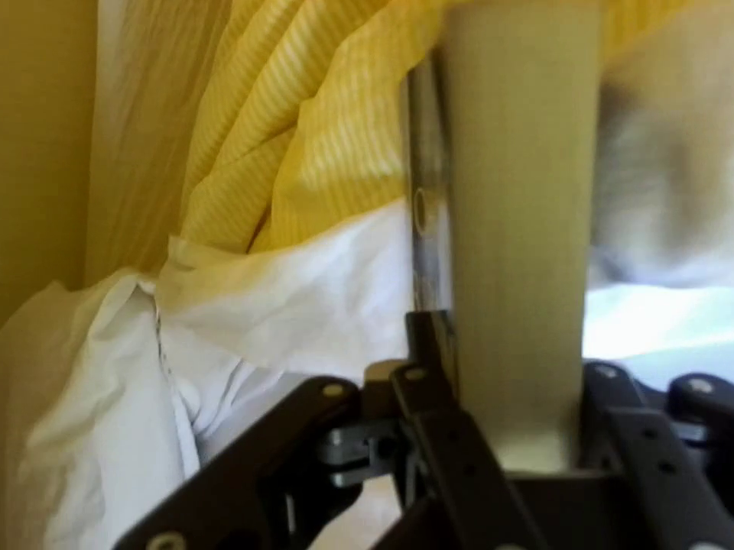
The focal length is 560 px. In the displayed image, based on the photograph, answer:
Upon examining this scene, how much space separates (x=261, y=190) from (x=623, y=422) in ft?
1.15

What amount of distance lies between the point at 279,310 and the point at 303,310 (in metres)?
0.02

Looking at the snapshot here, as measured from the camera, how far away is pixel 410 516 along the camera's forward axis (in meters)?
0.09

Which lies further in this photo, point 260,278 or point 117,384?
point 117,384

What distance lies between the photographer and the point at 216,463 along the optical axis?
98mm

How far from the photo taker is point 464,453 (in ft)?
0.30

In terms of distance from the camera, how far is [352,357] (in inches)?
13.47

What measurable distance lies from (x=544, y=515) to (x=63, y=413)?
0.49 meters

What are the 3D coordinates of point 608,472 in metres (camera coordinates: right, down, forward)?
(0.042, 0.035, 0.097)

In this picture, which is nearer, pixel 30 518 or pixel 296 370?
pixel 296 370

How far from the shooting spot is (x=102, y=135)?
3.888ft

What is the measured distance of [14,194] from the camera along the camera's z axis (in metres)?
1.18

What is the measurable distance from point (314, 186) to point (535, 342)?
0.20m

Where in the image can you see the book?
(521,199)

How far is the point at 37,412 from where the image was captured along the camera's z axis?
497 mm

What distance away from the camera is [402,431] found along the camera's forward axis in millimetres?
112

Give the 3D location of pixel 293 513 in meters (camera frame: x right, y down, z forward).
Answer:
(-0.013, 0.043, 0.102)
